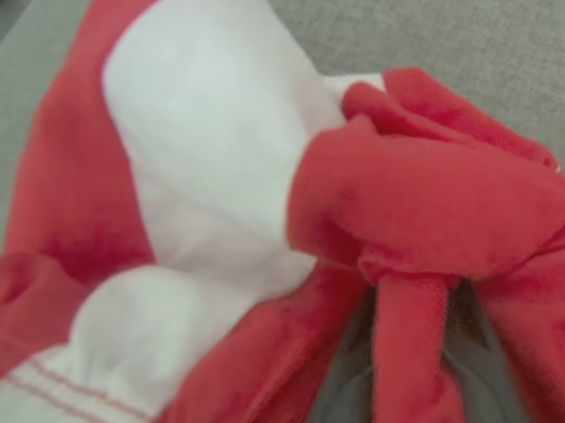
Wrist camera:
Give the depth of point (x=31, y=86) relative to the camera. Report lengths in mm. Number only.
167

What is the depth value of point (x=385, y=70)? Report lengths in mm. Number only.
126

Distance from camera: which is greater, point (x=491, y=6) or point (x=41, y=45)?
point (x=41, y=45)

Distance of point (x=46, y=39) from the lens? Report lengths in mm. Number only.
173

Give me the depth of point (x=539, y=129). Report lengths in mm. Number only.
110

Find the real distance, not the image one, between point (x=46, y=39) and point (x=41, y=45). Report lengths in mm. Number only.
3

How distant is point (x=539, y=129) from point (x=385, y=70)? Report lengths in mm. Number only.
44

